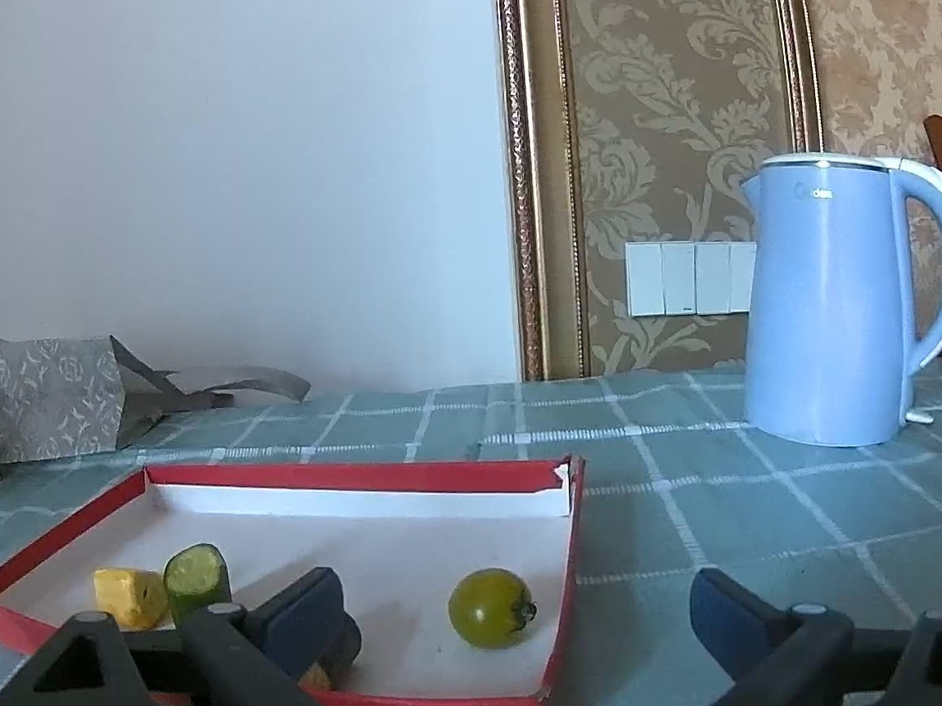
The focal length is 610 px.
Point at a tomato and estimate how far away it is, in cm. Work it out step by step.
Pixel: (492, 609)
Opposite edges: (474, 570), (507, 647)
Apparent size = sqrt((507 - 474)^2 + (647 - 570)^2) = 84 px
Physical size: about 3.5 cm
Distance from the camera = focal length * physical size / apparent size = 610 * 3.5 / 84 = 25.4 cm
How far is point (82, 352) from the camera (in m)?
0.49
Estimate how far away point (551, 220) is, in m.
0.68
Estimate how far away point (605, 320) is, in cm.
72.3
